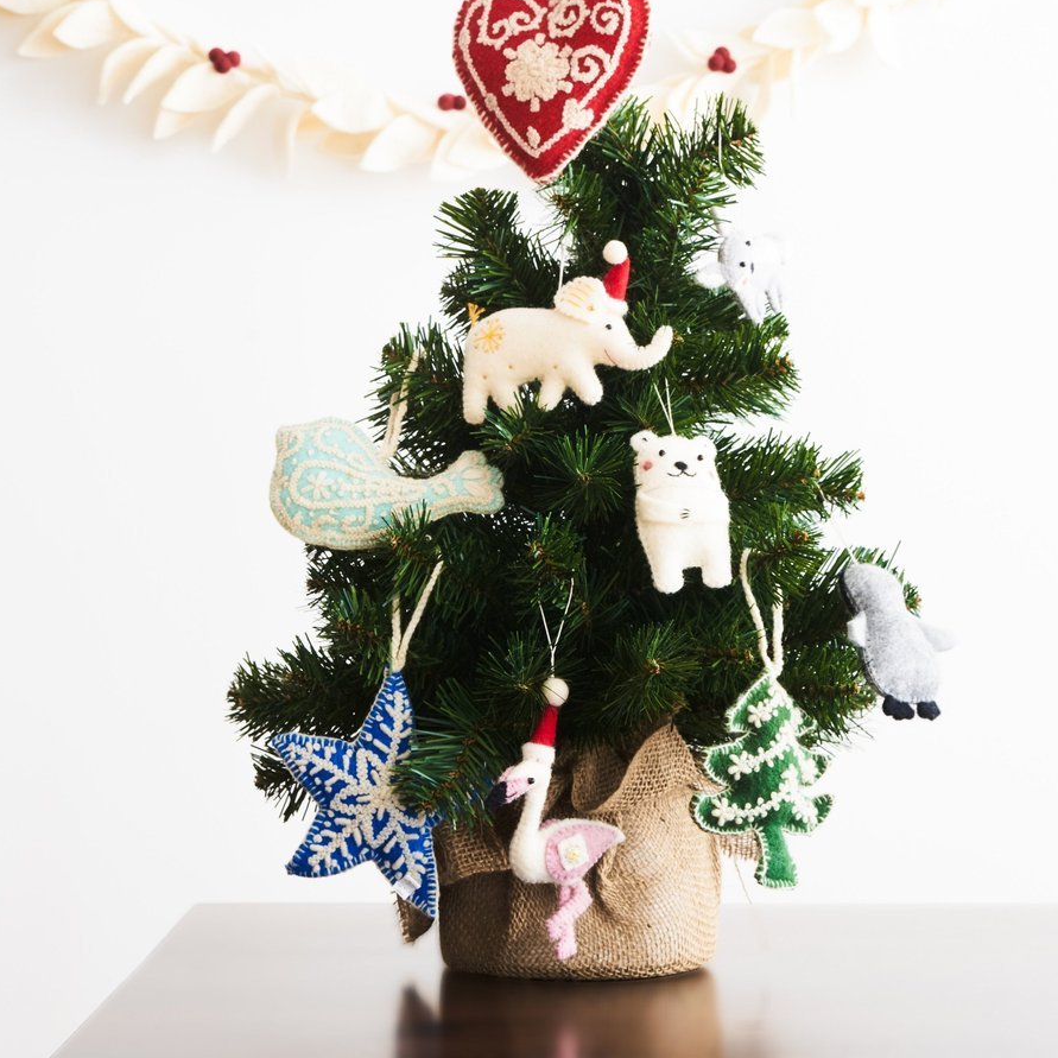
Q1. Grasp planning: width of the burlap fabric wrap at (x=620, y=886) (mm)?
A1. 162 millimeters.

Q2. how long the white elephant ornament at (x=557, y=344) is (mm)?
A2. 113 millimeters.

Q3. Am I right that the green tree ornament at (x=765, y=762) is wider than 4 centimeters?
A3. Yes.

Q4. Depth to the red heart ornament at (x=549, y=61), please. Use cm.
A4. 125.2 centimeters.

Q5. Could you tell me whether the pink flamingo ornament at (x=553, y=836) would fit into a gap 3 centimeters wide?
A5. No.

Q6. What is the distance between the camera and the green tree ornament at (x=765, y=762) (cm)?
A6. 115.0 centimeters.

